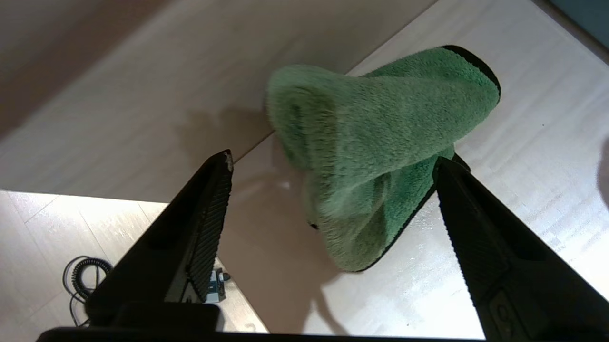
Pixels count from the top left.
Prompt: Check whether the distance from the camera to the cloth at 380,118 is below 32 cm.
[A] No
[B] Yes
Response: [B]

Prompt: Point 358,165 is how far from the camera?
[A] 6 cm
[B] 13 cm
Response: [B]

Prompt: In this picture, how far from the camera is point 6,131?
[A] 11 cm
[B] 6 cm
Response: [A]

